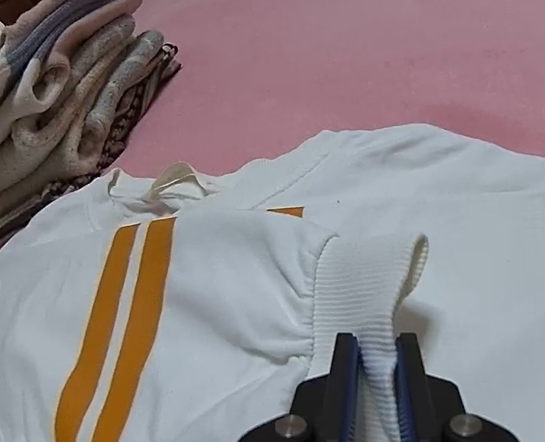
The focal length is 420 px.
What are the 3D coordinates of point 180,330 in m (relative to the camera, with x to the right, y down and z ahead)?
(-0.041, 0.045, 0.170)

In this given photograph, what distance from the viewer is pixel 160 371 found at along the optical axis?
16.1cm

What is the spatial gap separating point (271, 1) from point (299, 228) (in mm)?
485

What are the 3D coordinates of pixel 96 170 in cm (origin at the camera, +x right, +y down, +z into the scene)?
(-16.4, -4.6, 35.5)

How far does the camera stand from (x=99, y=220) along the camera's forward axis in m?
0.27

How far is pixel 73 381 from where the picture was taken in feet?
0.58

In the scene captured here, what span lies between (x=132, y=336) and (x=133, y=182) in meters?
0.14

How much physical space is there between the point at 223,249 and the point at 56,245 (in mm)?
160

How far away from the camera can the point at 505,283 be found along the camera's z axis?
13.7 cm

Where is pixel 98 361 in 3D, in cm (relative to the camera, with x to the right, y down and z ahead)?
(-8.7, 6.4, 17.9)

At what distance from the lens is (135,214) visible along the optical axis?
0.26m

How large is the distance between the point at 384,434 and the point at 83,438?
5.33 inches

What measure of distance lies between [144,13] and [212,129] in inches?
31.06

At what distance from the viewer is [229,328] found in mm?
158

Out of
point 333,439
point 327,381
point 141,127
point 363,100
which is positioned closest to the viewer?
point 333,439

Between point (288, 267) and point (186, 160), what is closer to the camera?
point (288, 267)

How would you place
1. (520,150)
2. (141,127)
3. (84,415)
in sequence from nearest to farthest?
(84,415), (520,150), (141,127)

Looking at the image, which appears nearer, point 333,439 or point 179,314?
point 333,439

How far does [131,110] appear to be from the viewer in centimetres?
41.5

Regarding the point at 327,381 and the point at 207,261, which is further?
the point at 207,261

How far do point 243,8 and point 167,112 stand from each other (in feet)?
0.91

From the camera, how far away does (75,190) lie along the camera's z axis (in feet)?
1.08

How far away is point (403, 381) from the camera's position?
0.09 m
